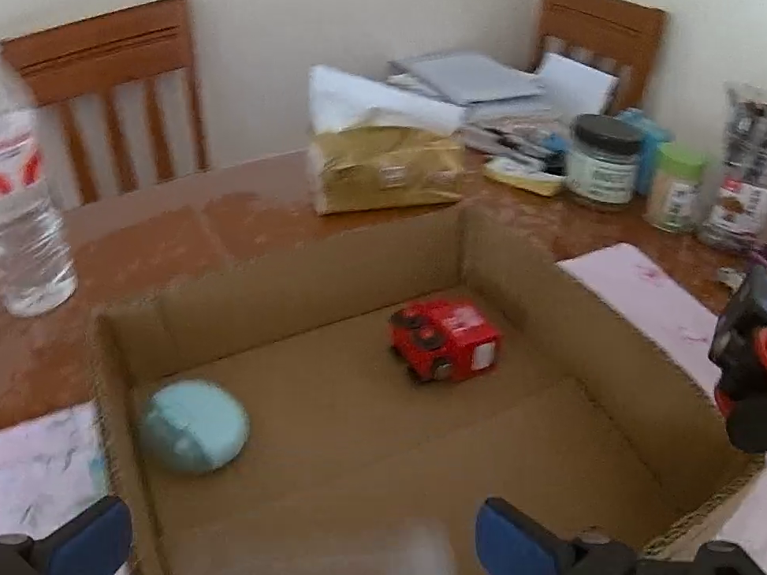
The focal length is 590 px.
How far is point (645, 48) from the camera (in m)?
0.971
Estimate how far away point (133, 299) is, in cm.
31.2
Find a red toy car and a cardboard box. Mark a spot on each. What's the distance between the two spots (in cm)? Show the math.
Red toy car: pixel (444, 339), depth ≈ 31.2 cm
Cardboard box: pixel (584, 425), depth ≈ 28.9 cm
Offset across the image ≈ 8.8 cm
Depth offset = 31.2 − 28.9 = 2.3 cm
Total distance = √(offset across the image² + depth offset²) = √(8.8² + 2.3²) = 9.1 cm
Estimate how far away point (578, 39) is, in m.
1.139
